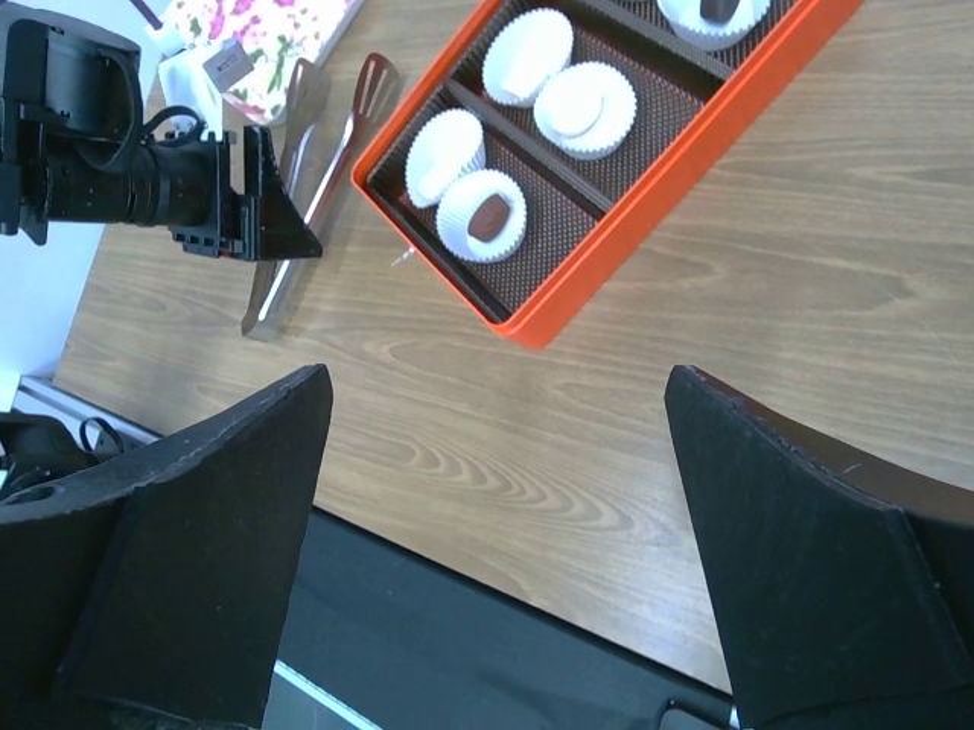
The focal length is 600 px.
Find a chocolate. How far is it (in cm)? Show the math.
Location: (487, 218)
Edge pixels: (475, 236), (505, 202)
Size in pixels = sqrt((505 - 475)**2 + (236 - 202)**2) = 45 px
Physical size ~ 3.3 cm
Distance from the camera = focal length * physical size / size in pixels = 600 * 3.3 / 45 = 44.0 cm
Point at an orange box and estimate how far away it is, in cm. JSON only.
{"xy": [647, 206], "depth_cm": 37.4}
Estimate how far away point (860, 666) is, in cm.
7.5
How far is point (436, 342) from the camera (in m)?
0.470
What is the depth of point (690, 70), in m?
0.374
